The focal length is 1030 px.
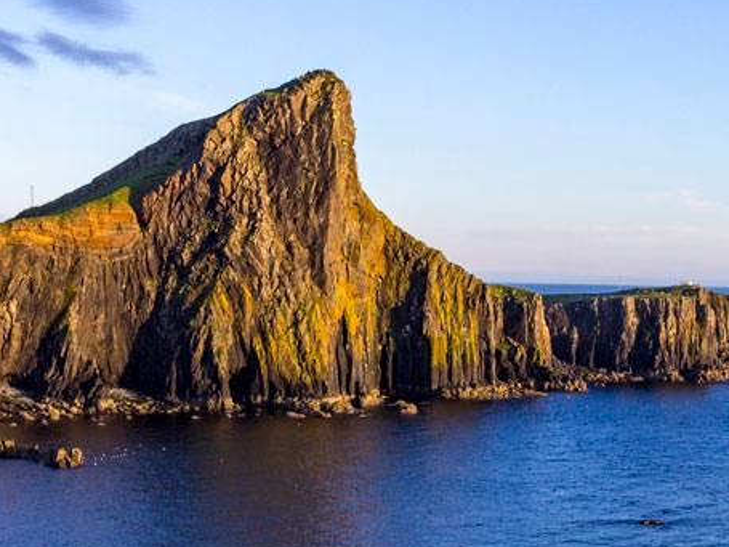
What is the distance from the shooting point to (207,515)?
6982 centimetres

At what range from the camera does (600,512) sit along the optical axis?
248 ft

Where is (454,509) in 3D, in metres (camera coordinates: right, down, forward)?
(6.07, 16.65, 74.79)

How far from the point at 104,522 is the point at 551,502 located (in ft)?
107

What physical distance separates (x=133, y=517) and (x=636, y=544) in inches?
1259

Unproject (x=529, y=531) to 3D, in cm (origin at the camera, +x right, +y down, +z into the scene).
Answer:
(1042, 1671, 6921)

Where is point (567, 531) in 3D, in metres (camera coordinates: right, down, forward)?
(12.90, 16.70, 69.51)

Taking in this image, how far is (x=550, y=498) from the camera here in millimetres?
79993

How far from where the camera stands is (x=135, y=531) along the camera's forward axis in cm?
6419

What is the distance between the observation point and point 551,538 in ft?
222

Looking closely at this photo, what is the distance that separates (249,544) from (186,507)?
32.9ft

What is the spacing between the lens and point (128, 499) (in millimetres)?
72836

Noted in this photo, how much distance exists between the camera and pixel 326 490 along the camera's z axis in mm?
79703

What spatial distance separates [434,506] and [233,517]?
593 inches

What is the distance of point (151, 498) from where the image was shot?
2907 inches

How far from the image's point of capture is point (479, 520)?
235ft
